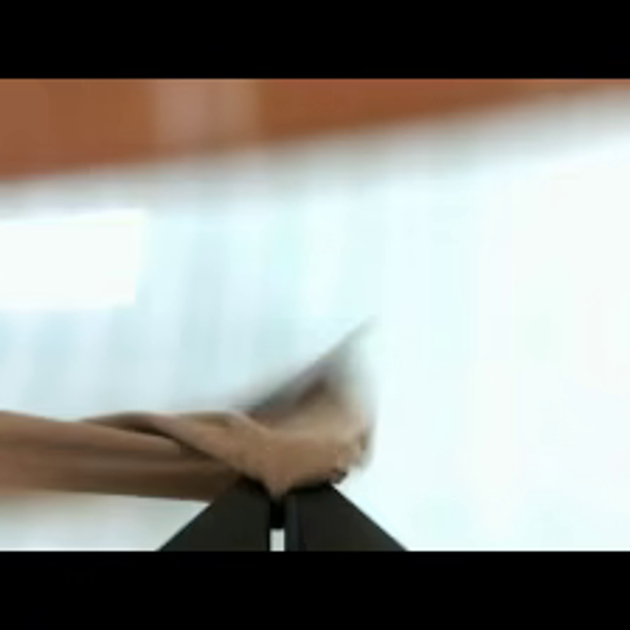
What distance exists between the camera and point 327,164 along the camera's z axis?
71.3 centimetres

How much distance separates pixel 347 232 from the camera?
0.66m

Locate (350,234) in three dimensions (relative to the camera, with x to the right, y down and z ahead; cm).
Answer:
(7.8, -11.8, 65.8)

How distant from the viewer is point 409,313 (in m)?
0.61

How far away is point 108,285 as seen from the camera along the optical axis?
699 mm

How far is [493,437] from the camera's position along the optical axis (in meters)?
0.55

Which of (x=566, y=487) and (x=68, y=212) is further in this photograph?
(x=68, y=212)

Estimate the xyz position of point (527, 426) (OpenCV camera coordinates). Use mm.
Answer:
(215, 64, 547)

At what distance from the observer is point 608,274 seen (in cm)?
57.7

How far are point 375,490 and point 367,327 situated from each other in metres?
0.15

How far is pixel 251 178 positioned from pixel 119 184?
15.8 centimetres

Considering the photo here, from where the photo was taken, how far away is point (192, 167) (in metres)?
0.72

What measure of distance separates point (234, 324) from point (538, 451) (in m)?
0.30

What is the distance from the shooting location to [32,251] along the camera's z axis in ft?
2.45

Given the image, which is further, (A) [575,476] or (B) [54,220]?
(B) [54,220]

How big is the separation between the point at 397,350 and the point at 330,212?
172 mm

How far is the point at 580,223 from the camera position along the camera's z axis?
60.3 centimetres

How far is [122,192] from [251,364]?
0.28 meters

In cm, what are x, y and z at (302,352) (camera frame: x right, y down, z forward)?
(2.8, 0.2, 61.9)

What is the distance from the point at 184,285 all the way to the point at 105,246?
116 millimetres

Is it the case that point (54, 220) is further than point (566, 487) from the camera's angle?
Yes
